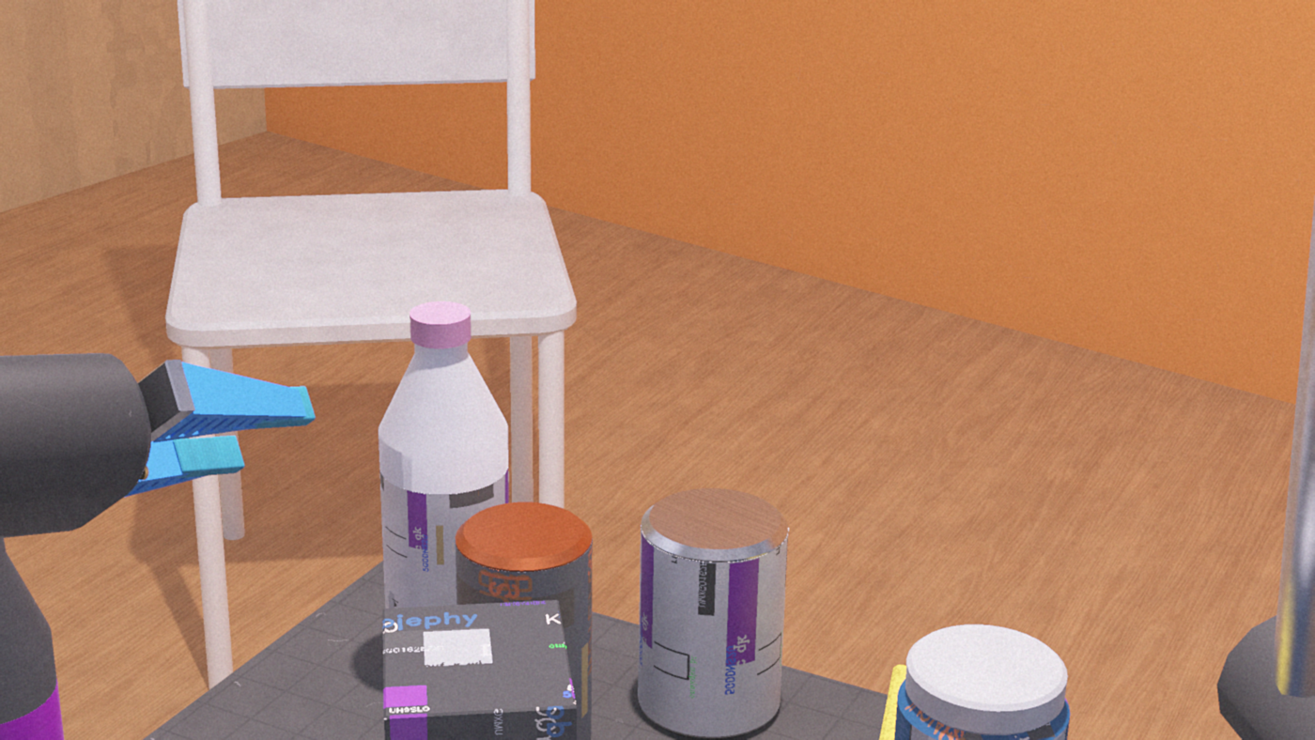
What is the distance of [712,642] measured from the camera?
1.013 metres

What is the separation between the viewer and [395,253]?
2.358 m

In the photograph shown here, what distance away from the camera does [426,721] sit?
705 millimetres

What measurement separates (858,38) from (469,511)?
2492mm

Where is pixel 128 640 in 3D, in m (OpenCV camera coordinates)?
(-0.631, 0.323, 2.445)

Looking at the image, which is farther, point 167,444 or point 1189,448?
point 1189,448

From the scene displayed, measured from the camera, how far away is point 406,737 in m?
0.706

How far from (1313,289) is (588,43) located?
3.030 m

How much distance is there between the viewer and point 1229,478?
2898 mm

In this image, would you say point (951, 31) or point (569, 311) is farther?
point (951, 31)

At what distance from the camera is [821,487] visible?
2.849 meters

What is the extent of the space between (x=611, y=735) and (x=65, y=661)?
1522mm

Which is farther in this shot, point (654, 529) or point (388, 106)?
point (388, 106)

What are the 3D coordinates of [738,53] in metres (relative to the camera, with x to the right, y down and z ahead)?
(0.141, -0.548, 3.551)

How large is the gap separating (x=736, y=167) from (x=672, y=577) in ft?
8.757

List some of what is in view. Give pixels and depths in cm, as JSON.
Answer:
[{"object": "jar", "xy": [982, 687], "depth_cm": 84.7}]

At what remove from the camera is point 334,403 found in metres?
3.078

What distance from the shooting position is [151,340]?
129.42 inches
